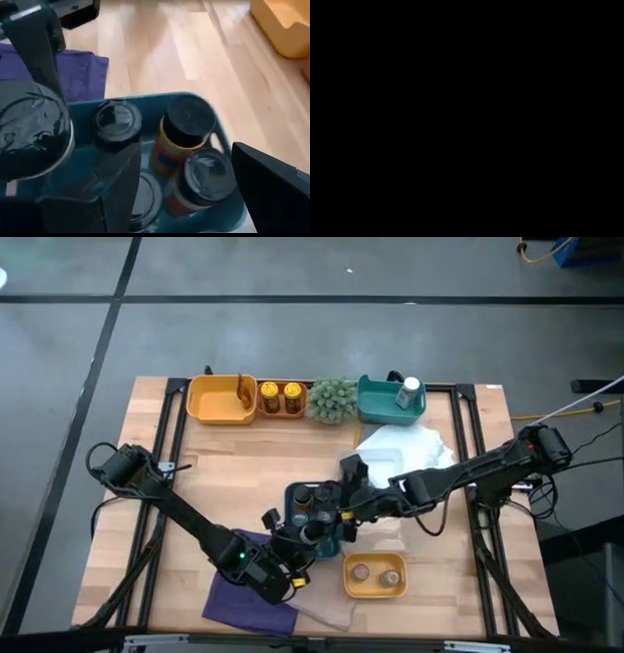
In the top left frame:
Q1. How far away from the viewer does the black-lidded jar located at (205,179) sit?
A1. 161 millimetres

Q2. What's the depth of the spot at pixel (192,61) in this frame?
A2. 380 millimetres

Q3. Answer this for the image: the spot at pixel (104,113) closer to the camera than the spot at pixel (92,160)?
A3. yes

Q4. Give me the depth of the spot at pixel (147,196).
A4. 150 millimetres

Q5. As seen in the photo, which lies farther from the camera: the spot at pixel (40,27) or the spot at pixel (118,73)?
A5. the spot at pixel (118,73)

